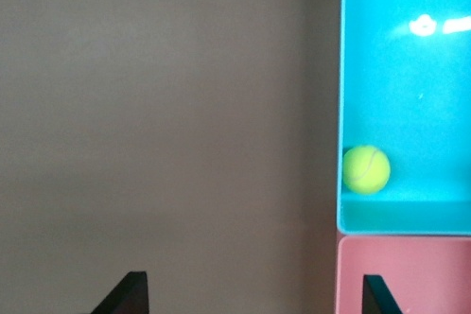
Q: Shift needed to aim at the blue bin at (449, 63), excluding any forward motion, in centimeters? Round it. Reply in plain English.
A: Go 24 cm right and 14 cm up.
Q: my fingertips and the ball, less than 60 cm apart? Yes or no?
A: Yes.
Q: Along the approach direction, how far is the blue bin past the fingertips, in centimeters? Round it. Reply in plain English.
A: Something like 35 cm.
